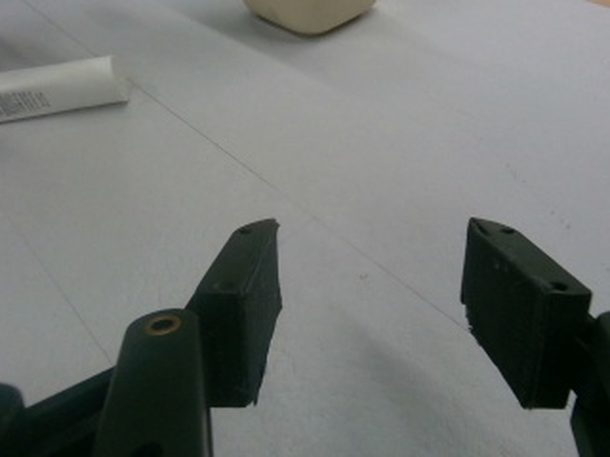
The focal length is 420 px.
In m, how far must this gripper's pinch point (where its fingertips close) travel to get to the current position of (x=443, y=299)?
0.053

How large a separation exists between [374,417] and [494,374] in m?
0.042

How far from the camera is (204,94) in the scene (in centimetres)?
24.2

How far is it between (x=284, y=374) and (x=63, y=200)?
0.131m

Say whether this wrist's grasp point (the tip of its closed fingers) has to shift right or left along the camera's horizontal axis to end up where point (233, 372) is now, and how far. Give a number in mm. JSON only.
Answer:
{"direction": "left", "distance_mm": 30}

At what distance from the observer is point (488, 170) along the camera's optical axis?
19.0 cm

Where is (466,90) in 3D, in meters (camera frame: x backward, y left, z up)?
(-0.232, -0.093, 0.080)

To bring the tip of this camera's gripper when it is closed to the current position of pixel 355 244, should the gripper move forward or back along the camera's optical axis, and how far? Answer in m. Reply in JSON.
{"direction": "forward", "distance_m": 0.056}

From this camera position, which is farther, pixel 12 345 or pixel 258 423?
pixel 12 345

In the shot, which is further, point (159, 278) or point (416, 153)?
point (416, 153)

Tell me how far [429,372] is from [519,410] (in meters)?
0.029

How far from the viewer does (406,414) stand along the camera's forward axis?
125 mm

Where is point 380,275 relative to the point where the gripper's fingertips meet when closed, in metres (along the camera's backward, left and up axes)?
(-0.046, -0.012, -0.009)

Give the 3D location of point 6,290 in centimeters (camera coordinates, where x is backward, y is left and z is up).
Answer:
(-16.4, 11.3, -2.3)

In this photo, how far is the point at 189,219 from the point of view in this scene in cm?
18.1

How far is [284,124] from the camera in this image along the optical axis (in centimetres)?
22.0

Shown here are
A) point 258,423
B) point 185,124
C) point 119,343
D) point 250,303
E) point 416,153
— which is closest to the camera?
point 250,303

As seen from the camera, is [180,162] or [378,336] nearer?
[378,336]

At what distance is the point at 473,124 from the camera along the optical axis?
21.2 centimetres

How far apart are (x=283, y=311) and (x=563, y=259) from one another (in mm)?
111

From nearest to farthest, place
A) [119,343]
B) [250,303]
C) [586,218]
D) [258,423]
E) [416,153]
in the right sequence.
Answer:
1. [250,303]
2. [258,423]
3. [119,343]
4. [586,218]
5. [416,153]

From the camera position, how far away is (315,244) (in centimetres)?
16.8

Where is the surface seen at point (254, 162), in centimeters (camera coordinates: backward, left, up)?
(-20.2, 2.4, 3.2)

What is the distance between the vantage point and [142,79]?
25.7 cm

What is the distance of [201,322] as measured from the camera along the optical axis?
2.90 inches

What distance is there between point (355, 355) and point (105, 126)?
180 mm

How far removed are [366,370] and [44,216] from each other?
15.3 centimetres
